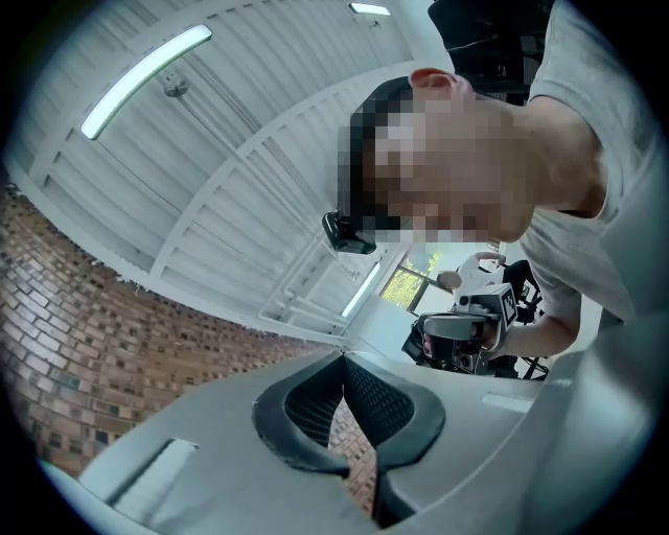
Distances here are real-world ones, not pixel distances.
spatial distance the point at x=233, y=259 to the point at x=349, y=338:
9 ft.
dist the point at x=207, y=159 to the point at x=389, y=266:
12 ft.
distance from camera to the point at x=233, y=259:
5 ft.
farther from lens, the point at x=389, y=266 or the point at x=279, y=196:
The point at x=389, y=266.
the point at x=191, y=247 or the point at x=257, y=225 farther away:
The point at x=257, y=225.
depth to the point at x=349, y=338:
11 ft.
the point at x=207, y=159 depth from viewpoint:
3 ft.
